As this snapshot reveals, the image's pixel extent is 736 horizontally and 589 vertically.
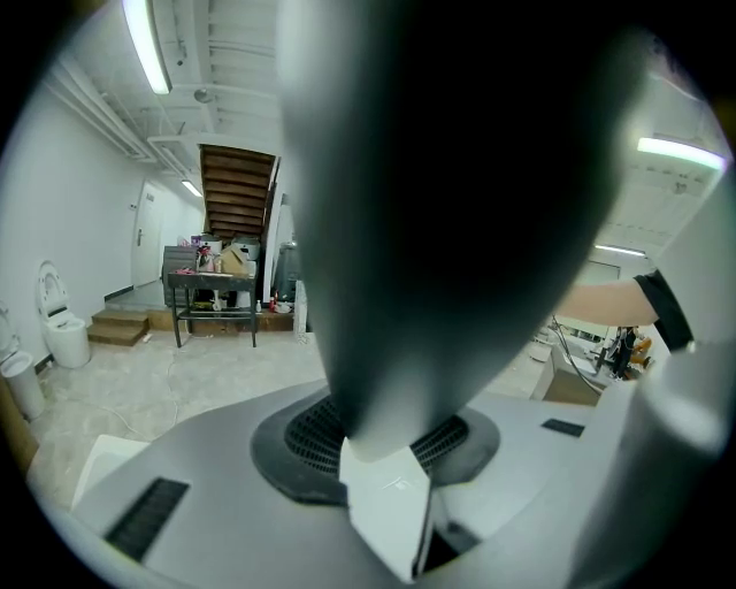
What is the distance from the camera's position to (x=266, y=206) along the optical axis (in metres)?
3.006

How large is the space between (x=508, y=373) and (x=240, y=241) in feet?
16.529

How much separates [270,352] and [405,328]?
89.01 inches

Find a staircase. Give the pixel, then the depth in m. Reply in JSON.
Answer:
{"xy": [238, 190], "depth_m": 2.456}

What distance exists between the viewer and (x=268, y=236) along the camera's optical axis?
2337 millimetres

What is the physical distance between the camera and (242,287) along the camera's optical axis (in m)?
1.658

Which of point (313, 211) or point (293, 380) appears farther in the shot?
point (293, 380)

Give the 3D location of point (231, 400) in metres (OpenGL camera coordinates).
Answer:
(-1.088, -0.850, -1.024)

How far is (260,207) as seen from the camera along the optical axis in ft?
9.812

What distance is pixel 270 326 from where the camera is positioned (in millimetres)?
2348

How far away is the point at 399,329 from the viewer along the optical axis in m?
0.059

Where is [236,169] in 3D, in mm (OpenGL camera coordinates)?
(-2267, 2122, -2136)

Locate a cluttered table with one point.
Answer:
(212, 292)

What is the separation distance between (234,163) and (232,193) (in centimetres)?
68.9

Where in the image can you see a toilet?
(64, 327)

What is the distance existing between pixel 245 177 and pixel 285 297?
7.454ft

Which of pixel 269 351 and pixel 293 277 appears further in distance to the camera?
pixel 293 277

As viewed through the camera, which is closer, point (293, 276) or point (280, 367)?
point (280, 367)

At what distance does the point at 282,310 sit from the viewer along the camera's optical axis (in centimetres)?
245.7

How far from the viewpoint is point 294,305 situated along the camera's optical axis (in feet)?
8.068
